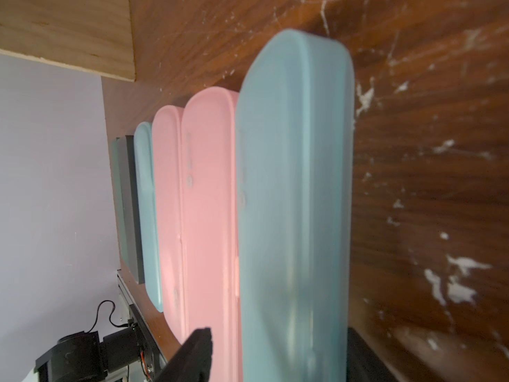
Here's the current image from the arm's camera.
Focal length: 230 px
Aligning the TCP with the light teal case near [295, 107] requires a shift to the right.
From the current fingertip position, the pink case near [166, 127] is reached by moving 93 millimetres to the left, 55 millimetres up and 160 millimetres forward.
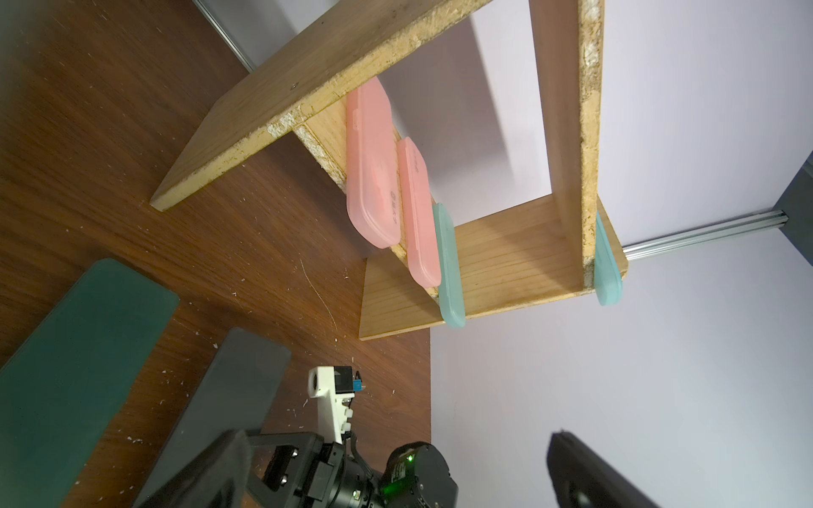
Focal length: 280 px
Aligning the TCP with the pink case near [419, 217] requires a shift to the right.
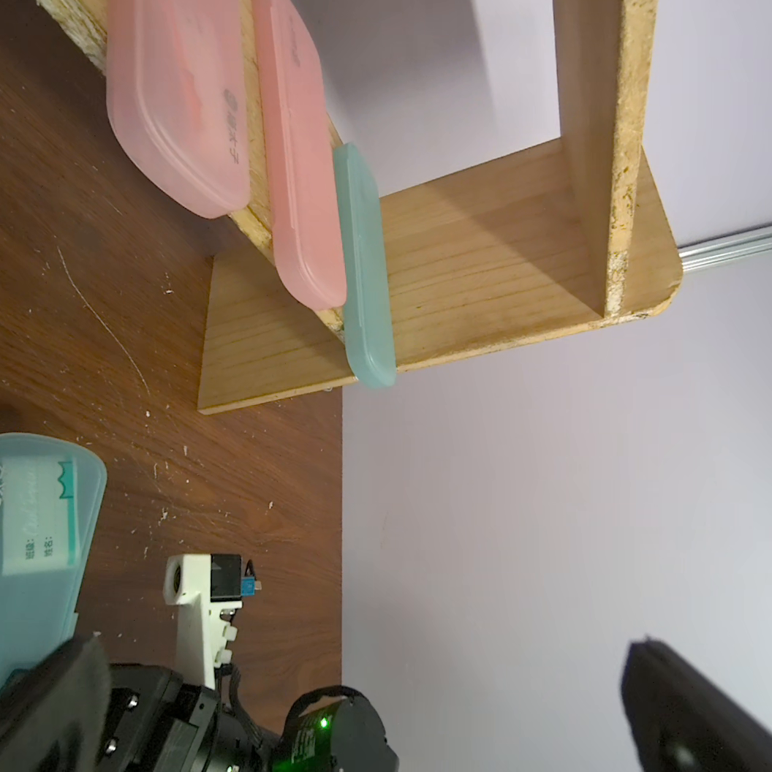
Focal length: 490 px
Aligning the TCP with the pink case near [176, 97] requires a shift to the left.
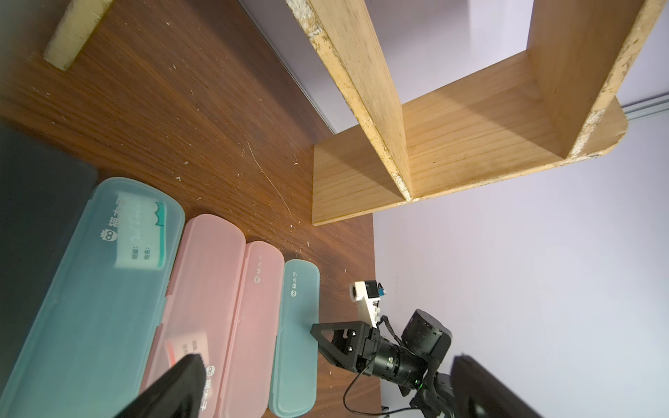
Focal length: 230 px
Aligning the TCP with the pink case near [249, 360] requires a shift to the left.
